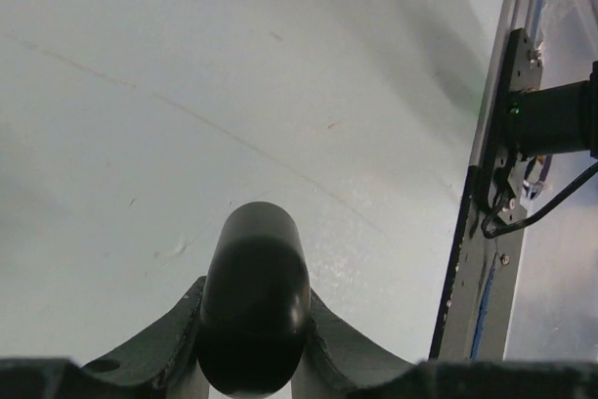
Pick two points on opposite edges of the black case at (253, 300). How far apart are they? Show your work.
Actual span ≈ 2.4 cm
Endpoints: (203, 294), (308, 308)
Span in the image = sqrt((308 - 203)^2 + (308 - 294)^2) = 106 px
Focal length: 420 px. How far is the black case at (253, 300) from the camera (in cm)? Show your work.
Depth = focal length * actual span / span in the image = 420 * 2.4 / 106 = 9.5 cm
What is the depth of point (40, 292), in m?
0.164
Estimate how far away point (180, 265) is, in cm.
20.2
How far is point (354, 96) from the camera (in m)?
0.280
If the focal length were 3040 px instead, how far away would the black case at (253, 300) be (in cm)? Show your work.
Depth = focal length * actual span / span in the image = 3040 * 2.4 / 106 = 68.8 cm
